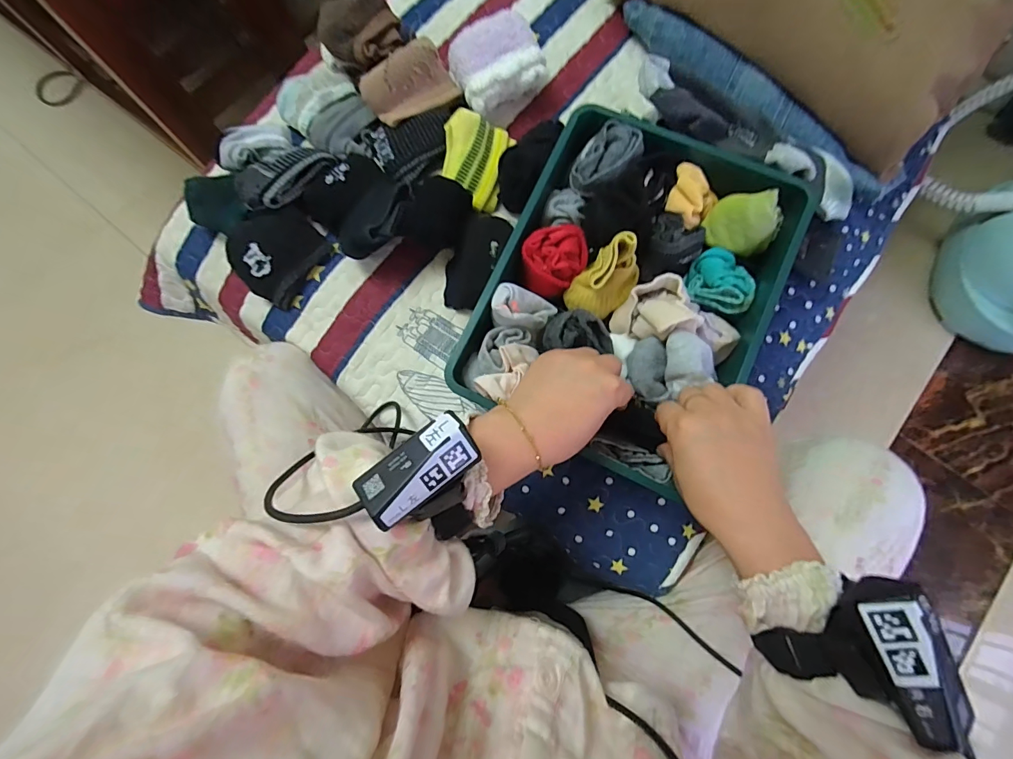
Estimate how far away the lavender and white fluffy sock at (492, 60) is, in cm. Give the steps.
Opposite edges: (473, 22), (522, 110)
True size ≈ 11.2 cm
Size in pixels = √((522 - 473)² + (110 - 22)²) = 101 px
Focal length ≈ 430 px
Distance from the camera = focal length × true size / size in pixels = 430 × 11.2 / 101 = 47.7 cm
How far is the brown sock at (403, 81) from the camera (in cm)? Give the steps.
Opposite edges: (367, 106), (443, 62)
True size ≈ 9.4 cm
Size in pixels = √((443 - 367)² + (106 - 62)²) = 88 px
Distance from the camera = focal length × true size / size in pixels = 430 × 9.4 / 88 = 45.9 cm
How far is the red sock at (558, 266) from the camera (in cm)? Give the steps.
Opposite edges: (555, 224), (555, 299)
True size ≈ 6.9 cm
Size in pixels = 299 - 224 = 75 px
Distance from the camera = focal length × true size / size in pixels = 430 × 6.9 / 75 = 39.6 cm
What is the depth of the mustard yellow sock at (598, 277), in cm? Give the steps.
Opposite edges: (635, 234), (568, 309)
True size ≈ 8.8 cm
Size in pixels = √((635 - 568)² + (309 - 234)²) = 101 px
Distance from the camera = focal length × true size / size in pixels = 430 × 8.8 / 101 = 37.5 cm
